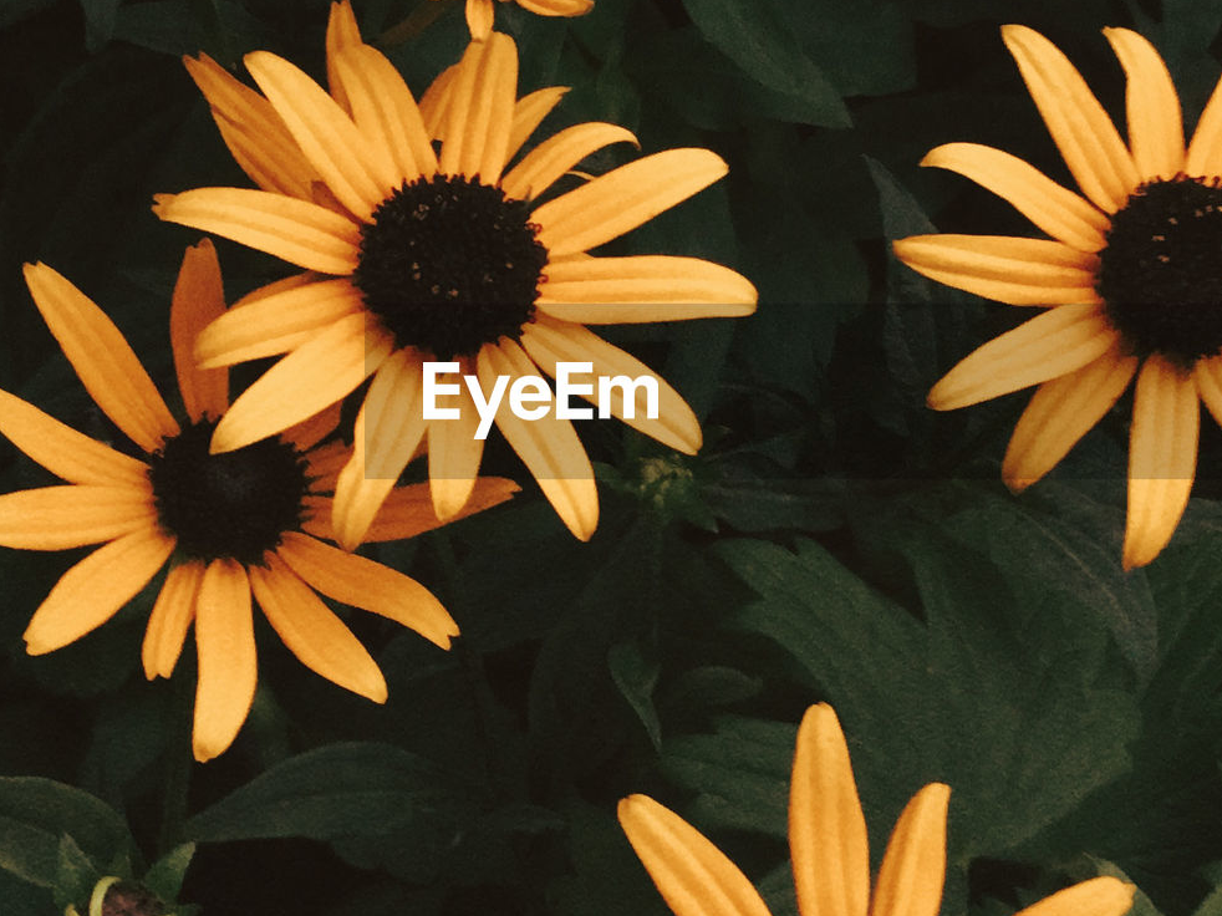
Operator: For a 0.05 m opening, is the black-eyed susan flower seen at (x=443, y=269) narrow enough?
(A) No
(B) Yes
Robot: (A)
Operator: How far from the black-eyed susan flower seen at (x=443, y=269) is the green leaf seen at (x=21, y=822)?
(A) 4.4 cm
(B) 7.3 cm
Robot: (B)
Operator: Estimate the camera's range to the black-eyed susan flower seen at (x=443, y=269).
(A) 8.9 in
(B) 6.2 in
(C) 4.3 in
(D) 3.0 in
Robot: (A)
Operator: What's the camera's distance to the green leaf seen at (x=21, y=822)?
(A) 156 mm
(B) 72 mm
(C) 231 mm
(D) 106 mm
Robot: (C)
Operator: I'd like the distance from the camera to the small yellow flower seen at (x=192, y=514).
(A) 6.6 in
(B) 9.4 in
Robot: (B)
